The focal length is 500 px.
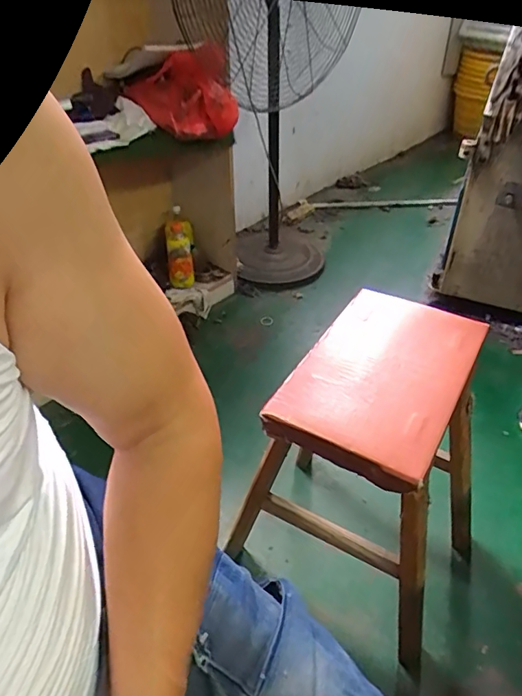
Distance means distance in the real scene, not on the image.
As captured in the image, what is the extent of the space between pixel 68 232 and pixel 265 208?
6.588ft

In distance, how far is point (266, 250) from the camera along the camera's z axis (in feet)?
6.880

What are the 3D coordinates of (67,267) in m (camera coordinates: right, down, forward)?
(-0.097, -0.041, 0.250)

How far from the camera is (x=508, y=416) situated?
1.336 meters

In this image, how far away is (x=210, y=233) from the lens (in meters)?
1.835

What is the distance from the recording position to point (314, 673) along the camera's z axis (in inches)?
15.46

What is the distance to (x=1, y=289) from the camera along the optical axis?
8.97 inches

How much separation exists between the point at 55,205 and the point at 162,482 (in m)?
0.198

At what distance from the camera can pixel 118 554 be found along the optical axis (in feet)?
1.164

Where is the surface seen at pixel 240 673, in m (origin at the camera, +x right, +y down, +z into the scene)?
(-0.016, 0.251, 0.384)

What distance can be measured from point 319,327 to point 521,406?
64.9 cm

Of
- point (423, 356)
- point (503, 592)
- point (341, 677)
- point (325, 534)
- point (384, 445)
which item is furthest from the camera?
point (503, 592)

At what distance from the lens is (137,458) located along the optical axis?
0.362 metres

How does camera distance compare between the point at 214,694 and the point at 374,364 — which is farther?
the point at 374,364

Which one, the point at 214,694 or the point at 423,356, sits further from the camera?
the point at 423,356

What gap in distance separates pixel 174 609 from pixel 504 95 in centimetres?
152.8

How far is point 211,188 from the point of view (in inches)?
68.59

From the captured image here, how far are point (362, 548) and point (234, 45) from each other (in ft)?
4.597

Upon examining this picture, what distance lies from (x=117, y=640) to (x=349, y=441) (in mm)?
368

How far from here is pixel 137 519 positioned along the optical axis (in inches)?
14.00

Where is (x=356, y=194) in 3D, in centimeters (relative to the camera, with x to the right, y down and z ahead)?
(52.2, -84.2, 273.0)

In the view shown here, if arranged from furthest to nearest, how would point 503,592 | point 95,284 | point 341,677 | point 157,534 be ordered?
point 503,592, point 341,677, point 157,534, point 95,284

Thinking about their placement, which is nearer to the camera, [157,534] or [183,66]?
[157,534]
